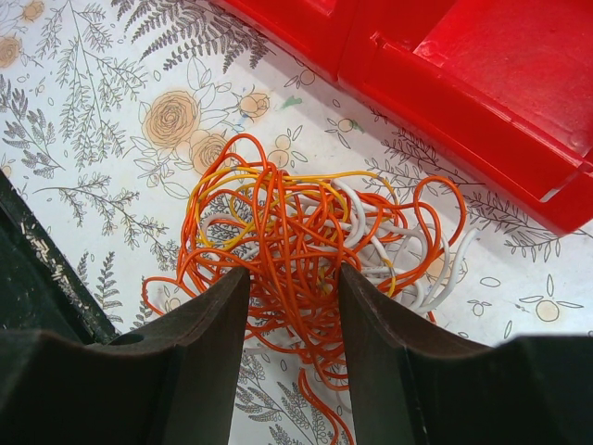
Prompt: Looking at this photo, what's the depth of the spot at pixel x=374, y=314 (inches)?
Response: ~3.6 in

Prompt: How far from the camera would you say the spot at pixel x=304, y=96 is (inches)?
Response: ~8.3 in

Prompt: What's the depth of the spot at pixel x=346, y=82 in this frame (inches)?
Response: ~6.8 in

